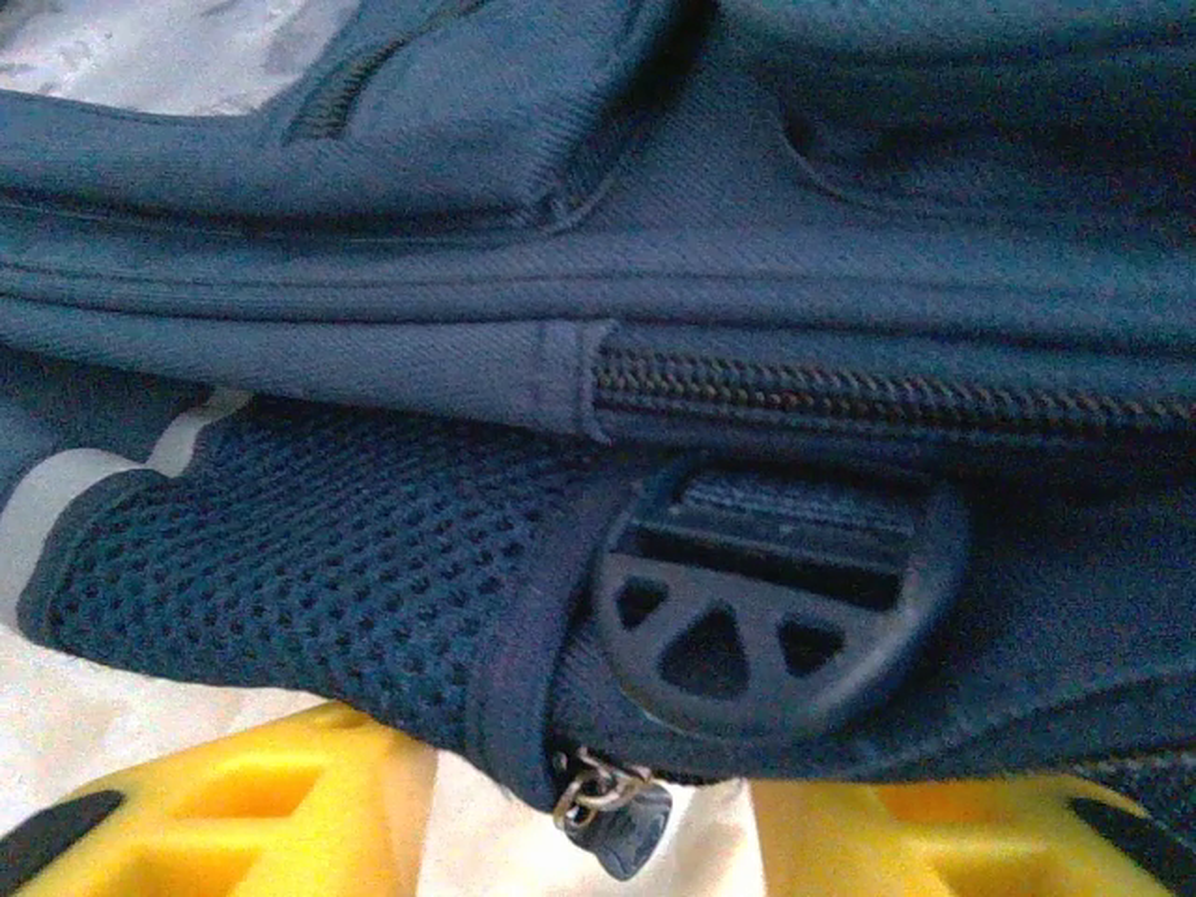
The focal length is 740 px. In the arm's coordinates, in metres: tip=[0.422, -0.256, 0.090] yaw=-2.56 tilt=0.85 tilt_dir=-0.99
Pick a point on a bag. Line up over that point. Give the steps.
Bag: pixel (716, 363)
Spot straight below the gripper: (591, 722)
Gap right in the image: about 0.012 m
Gap up in the image: about 0.031 m
Image right, in the arm's axes = (cos(yaw), sin(yaw)) = (cos(-2.56), sin(-2.56)) = (-0.836, -0.549)
Image up, in the arm's axes = (-sin(yaw), cos(yaw)) = (0.549, -0.836)
Move = gap right * image right + gap up * image up = 0.012 * (-0.836, -0.549) + 0.031 * (0.549, -0.836) = (0.007, -0.033) m
Goal = tip + move = (0.422, -0.256) + (0.007, -0.033) = (0.429, -0.289) m
Distance to move = sqrt(0.007^2 + (-0.033)^2) = 0.034 m
Lined up already (within 0.02 m)? 0.034 >= 0.02, so no
